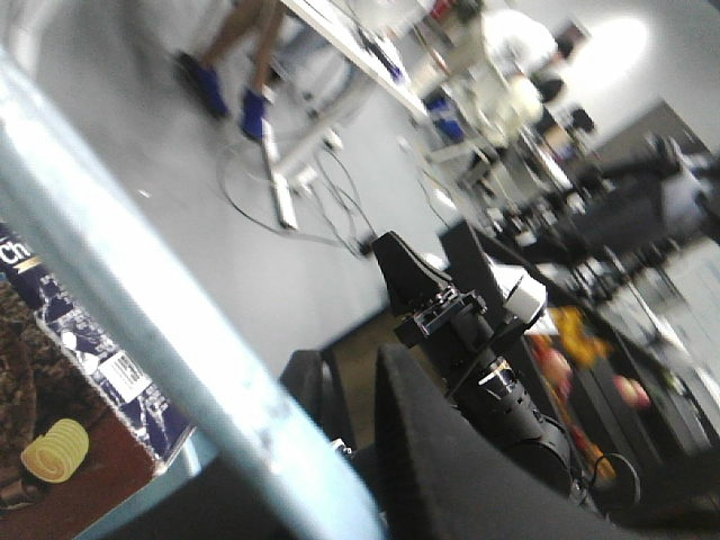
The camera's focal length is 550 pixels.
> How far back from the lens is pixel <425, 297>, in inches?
Its depth is about 19 inches.
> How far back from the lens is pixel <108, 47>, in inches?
Its depth is about 73 inches.
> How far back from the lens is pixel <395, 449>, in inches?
Its depth is about 4 inches.
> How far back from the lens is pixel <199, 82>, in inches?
Its depth is about 88 inches.
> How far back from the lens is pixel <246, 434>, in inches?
Its depth is about 3 inches.
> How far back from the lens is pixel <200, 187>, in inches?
Its depth is about 77 inches.
